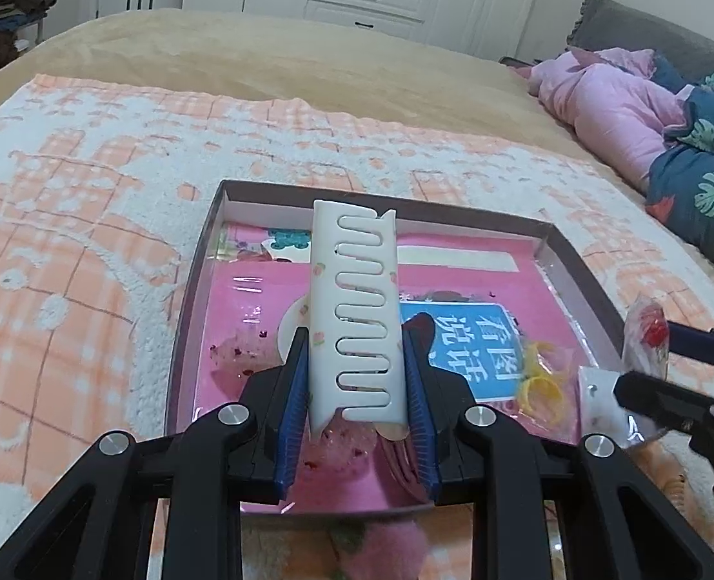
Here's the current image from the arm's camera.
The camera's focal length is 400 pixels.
Query: how much further back is the point at x=222, y=222 compared to the pink pompom seen at x=388, y=551
(Unit: meters) A rough figure will do.
Result: 0.15 meters
Query: how much further back is the peach-and-white blanket seen at x=33, y=286 compared to the wavy-slotted hair clip seen at x=353, y=312
(Unit: meters) A rough figure will do.
Result: 0.09 meters
Query: how much further back is the tray seen at x=582, y=267 compared to the bag seen at x=540, y=383
(Unit: meters) A rough figure will do.
Result: 0.08 meters
Query: how much further back is the point at x=324, y=33 compared to the point at x=371, y=154
(Unit: meters) A rough figure will do.
Result: 0.64 meters
Query: how much further back is the point at x=160, y=51 compared to the blue printed label seen at x=472, y=344
(Unit: meters) A rough figure will do.
Result: 0.38 meters
Query: Can you tell how far the point at x=618, y=33 is from the camera (meters)? A rough figure will do.
Result: 1.32 meters
Query: Where along the depth axis is the point at x=348, y=211, counting from the camera (meters)? A rough figure will do.
Result: 0.12 meters
